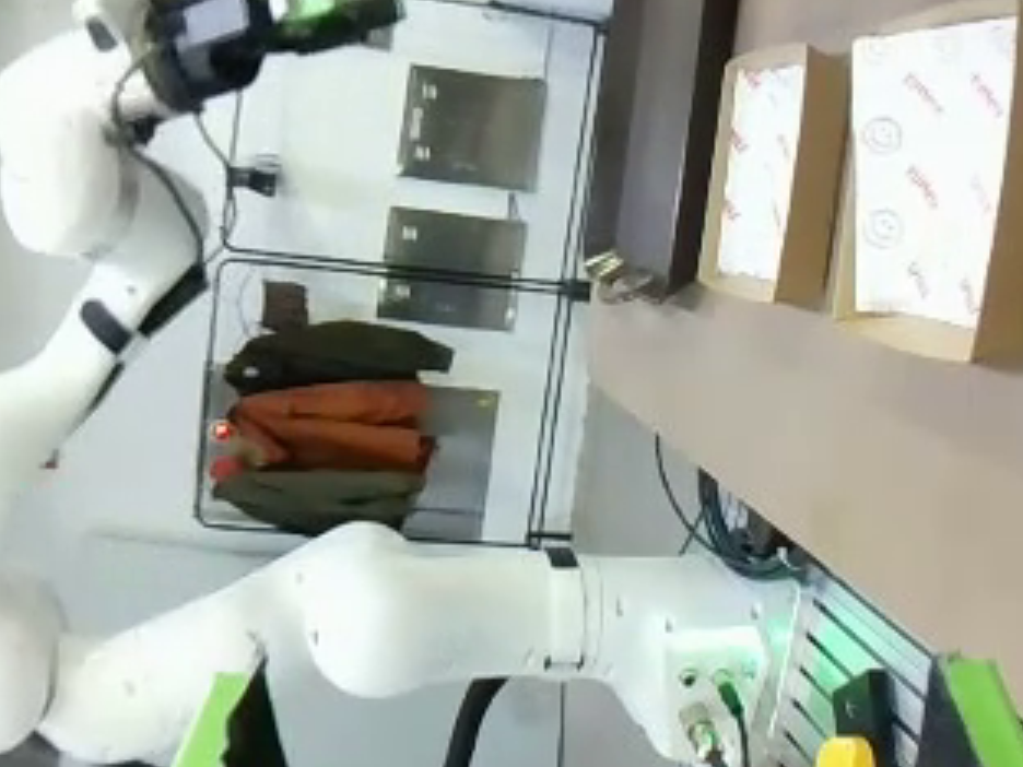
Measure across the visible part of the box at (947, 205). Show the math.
Physical size ≈ 15.0 cm
Edge pixels: (936, 355), (964, 5)
Apparent size = √((964 − 936)² + (355 − 5)²) = 351 px
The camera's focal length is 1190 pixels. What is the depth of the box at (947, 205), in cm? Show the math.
Distance = focal length × physical size ÷ apparent size = 1190 × 15.0 ÷ 351 = 50.9 cm
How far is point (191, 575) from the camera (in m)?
4.23
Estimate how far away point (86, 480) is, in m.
4.18
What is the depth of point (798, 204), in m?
0.64
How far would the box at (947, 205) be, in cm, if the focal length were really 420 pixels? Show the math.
Distance = focal length × physical size ÷ apparent size = 420 × 15.0 ÷ 351 = 17.9 cm
